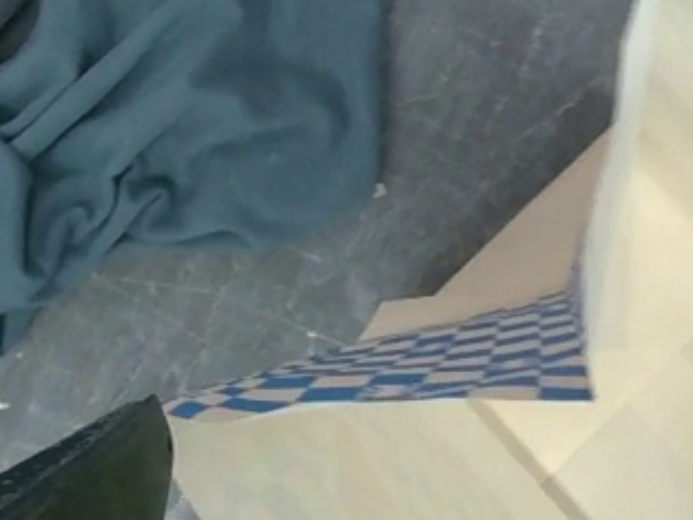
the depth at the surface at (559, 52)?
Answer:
Close to 418 mm.
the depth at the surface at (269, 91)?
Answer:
Close to 403 mm.
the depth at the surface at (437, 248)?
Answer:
Close to 426 mm.
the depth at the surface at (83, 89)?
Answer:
Close to 410 mm.
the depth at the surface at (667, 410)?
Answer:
Close to 402 mm.
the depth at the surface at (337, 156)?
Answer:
Close to 413 mm.
